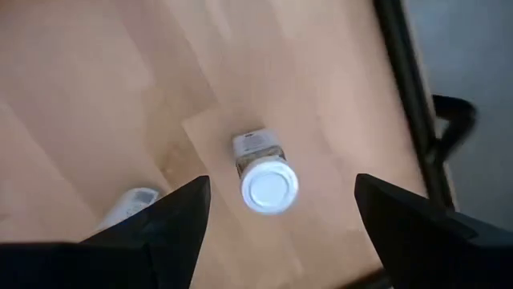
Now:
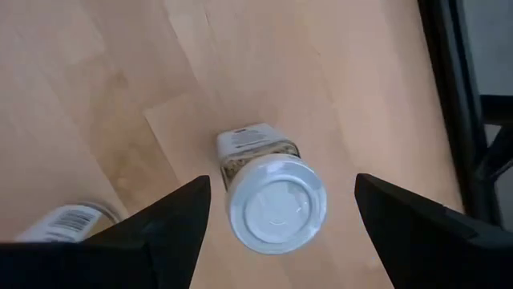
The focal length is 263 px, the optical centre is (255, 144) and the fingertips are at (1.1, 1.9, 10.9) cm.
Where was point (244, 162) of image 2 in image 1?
[249, 161]
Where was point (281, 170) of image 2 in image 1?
[270, 167]
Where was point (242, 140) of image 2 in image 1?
[249, 145]
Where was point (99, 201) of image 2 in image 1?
[155, 185]
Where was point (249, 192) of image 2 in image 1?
[252, 180]
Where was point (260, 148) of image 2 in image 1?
[259, 152]
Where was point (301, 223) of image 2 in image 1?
[283, 196]
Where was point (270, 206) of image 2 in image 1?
[265, 187]
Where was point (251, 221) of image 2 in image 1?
[254, 195]
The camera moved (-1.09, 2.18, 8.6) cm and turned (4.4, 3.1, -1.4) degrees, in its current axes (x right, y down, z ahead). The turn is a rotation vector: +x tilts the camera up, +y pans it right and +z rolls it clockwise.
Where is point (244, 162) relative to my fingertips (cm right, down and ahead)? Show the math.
In image 1: (249, 161)
Lens distortion: small
With the camera's turn undone = (249, 161) rotated by (-4.4, -3.1, 1.4) degrees = (234, 181)
Shift in y = 181 - 162 = 19 px
Pixels from centre = 181 - 144 = 37 px
Depth = (focal length × move down - pixels from centre × move ahead) / shift = (263 × 2.18 - 37 × 8.6) / 19 = (573.34 - 318.2) / 19 = 255.14 / 19 = 13.4 cm
Right of the camera = (x - centre x) × depth / focal length = (244 - 255) × 13.4 / 263 = -0.6 cm
Down from the camera = (y - centre y) × depth / focal length = (162 - 144) × 13.4 / 263 = 0.9 cm
From the fingertips = (right, down, depth) - fingertips = (-0.6, 0.9, 13.4) - (1.1, 1.9, 10.9) = (-1.7, -1.0, 2.5) cm
If I closed now, would that point be between the fingertips? no
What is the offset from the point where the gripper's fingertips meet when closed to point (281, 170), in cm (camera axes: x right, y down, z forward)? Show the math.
In image 1: (270, 167)
Lens distortion: small
With the camera's turn undone = (270, 167) rotated by (-4.4, -3.1, 1.4) degrees = (255, 188)
Shift in x = 255 - 281 = -26 px
Pixels from centre = 255 - 255 = 0 px
Depth = (focal length × move right - pixels from centre × move ahead) / shift = (263 × (-1.09) - 0 × 8.6) / (-26) = (-286.67 - 0) / (-26) = -286.67 / (-26) = 11.0 cm
Right of the camera = (x - centre x) × depth / focal length = (281 - 255) × 11.0 / 263 = 1.1 cm
Down from the camera = (y - centre y) × depth / focal length = (170 - 144) × 11.0 / 263 = 1.1 cm
From the fingertips = (right, down, depth) - fingertips = (1.1, 1.1, 11.0) - (1.1, 1.9, 10.9) = (0.0, -0.8, 0.1) cm
If I closed now, would that point be between the fingertips? yes
